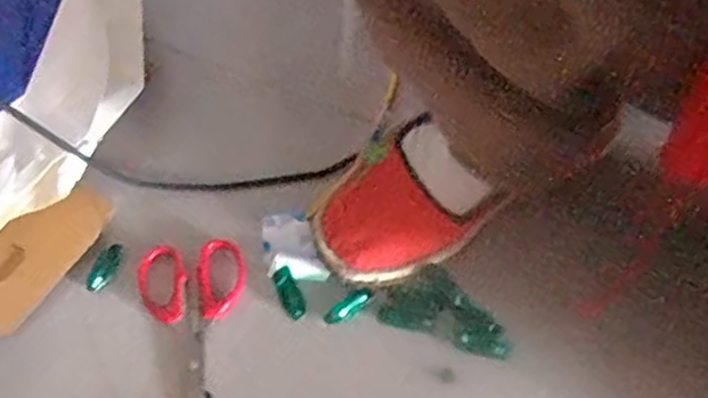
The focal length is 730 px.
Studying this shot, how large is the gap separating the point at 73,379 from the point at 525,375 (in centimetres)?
27.3

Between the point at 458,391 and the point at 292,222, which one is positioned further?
the point at 292,222

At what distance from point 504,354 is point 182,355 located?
0.197 m

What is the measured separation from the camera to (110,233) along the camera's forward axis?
0.495 metres

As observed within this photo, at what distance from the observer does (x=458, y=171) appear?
18.21 inches

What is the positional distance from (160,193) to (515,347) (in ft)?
0.862

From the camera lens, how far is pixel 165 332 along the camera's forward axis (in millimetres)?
454

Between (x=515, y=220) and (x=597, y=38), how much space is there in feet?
0.382

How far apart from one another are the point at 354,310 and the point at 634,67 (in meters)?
0.215

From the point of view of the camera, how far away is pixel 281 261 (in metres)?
0.480

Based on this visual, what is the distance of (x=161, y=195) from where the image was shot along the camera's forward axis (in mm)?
512

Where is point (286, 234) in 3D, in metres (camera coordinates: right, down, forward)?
(-0.046, 0.024, 0.495)

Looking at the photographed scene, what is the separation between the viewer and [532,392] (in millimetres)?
430

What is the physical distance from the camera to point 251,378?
17.30 inches

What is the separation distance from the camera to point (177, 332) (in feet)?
1.487

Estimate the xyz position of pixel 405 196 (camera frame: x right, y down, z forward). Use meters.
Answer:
(0.033, -0.001, 0.470)

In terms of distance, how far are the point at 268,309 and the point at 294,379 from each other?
0.050 m

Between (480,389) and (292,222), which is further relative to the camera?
(292,222)

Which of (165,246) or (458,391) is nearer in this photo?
(458,391)

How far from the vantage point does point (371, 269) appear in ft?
1.509

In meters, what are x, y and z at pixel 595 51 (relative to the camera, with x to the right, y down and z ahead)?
(0.134, -0.081, 0.409)
